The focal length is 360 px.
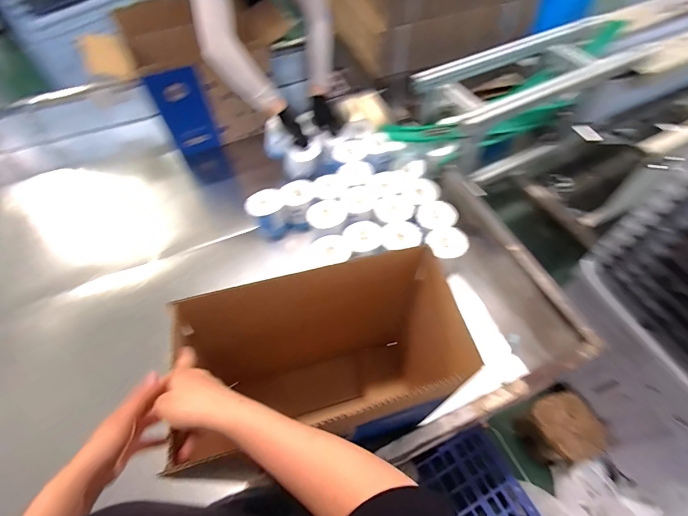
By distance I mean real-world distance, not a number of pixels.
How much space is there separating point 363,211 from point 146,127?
3.550ft

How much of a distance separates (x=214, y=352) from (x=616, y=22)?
5.492 ft

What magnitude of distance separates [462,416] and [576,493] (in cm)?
116.3

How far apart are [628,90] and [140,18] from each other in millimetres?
1643

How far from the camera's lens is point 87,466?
0.404 meters

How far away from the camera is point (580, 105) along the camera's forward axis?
1286 mm

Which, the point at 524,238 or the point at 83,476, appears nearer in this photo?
the point at 83,476

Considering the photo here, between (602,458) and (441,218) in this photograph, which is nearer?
(441,218)

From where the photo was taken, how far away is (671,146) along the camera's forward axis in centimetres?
126.9

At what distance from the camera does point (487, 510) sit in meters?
1.254

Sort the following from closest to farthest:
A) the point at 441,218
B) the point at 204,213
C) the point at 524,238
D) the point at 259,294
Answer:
the point at 259,294 → the point at 441,218 → the point at 204,213 → the point at 524,238

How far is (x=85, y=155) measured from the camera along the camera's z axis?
152.4cm

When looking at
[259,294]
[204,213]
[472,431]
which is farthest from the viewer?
[472,431]

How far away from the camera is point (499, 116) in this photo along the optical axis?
1.061m

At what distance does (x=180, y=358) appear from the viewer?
449mm

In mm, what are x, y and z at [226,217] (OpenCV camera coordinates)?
(-389, -133, 1192)

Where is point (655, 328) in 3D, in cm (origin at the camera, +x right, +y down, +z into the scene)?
(90.8, 20.6, 102.3)

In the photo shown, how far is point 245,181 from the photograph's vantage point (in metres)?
1.217

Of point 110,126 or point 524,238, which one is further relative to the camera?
point 524,238

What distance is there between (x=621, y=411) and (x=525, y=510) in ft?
1.600

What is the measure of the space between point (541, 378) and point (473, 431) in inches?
29.65

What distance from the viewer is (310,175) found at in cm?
122.4

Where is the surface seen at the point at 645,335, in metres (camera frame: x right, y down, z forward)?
(0.907, 0.234, 1.055)
